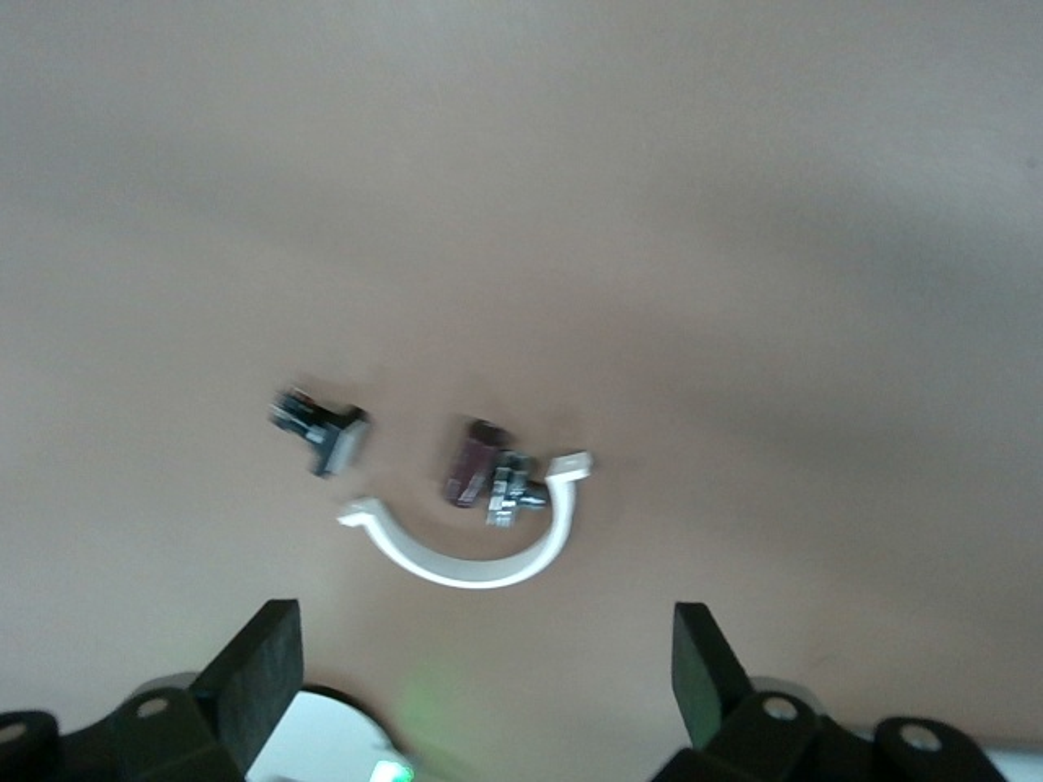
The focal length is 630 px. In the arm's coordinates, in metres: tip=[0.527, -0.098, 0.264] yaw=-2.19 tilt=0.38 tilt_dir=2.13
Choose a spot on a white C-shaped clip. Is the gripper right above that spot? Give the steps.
White C-shaped clip: at (476, 575)
Going straight down, the gripper lands at: (572, 317)
Error right in the image ≈ -0.074 m
Error up in the image ≈ -0.213 m
Image right, in the arm's axes = (cos(yaw), sin(yaw)) = (cos(-2.19), sin(-2.19)) = (-0.580, -0.814)
Image up, in the arm's axes = (-sin(yaw), cos(yaw)) = (0.814, -0.580)
Move = error right * image right + error up * image up = -0.074 * (-0.580, -0.814) + (-0.213) * (0.814, -0.580) = (-0.130, 0.184) m
Goal = tip + move = (0.527, -0.098) + (-0.130, 0.184) = (0.397, 0.086) m
Length of the move = sqrt((-0.130)^2 + 0.184^2) = 0.225 m
Lined up (within 0.02 m)? 0.225 >= 0.02, so no
